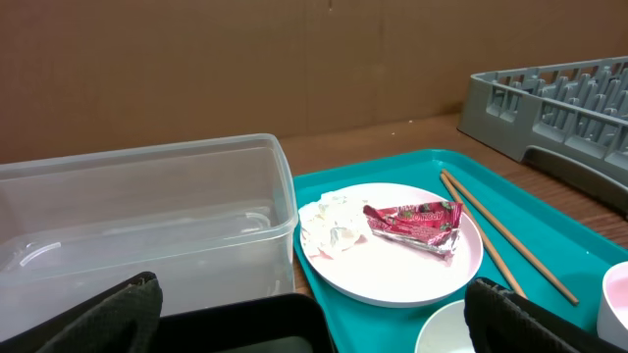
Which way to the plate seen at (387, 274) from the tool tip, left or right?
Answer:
right
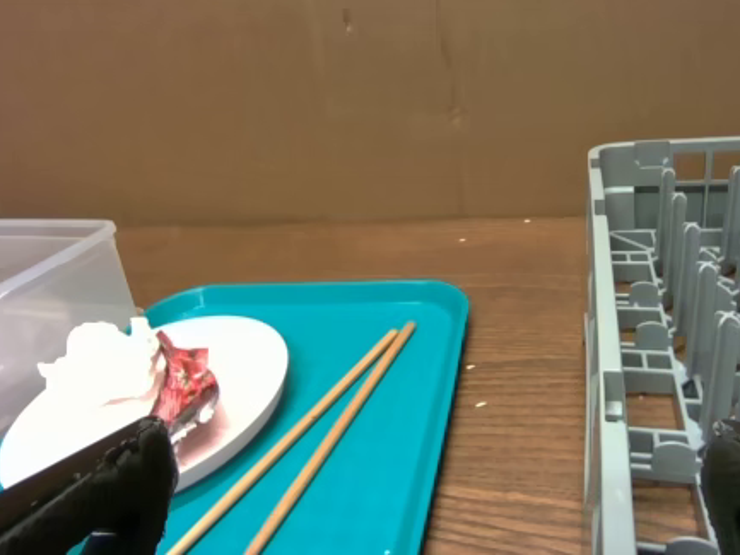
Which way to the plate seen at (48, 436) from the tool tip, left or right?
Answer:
left
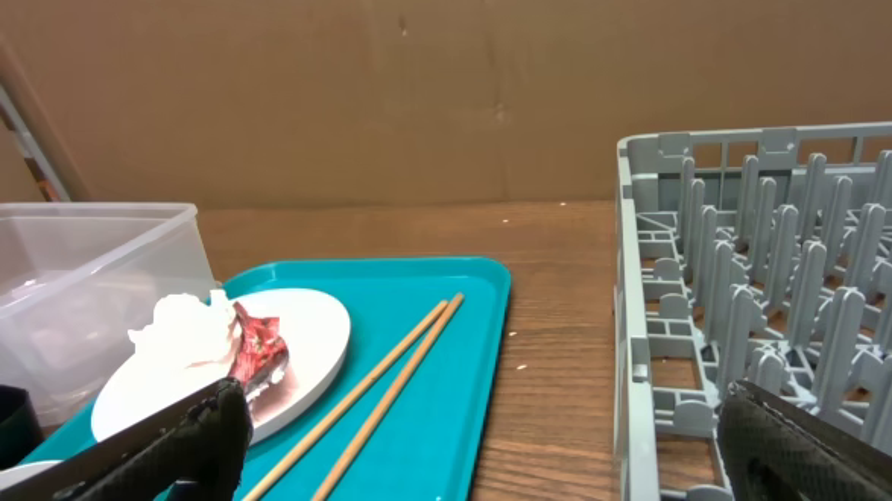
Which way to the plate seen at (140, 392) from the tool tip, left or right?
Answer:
left
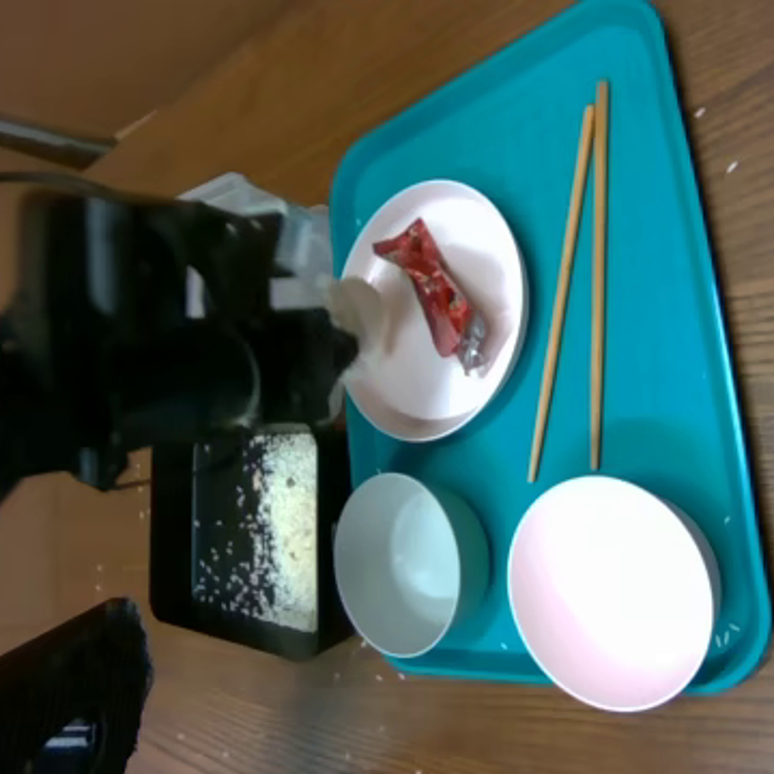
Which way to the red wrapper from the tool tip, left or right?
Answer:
left
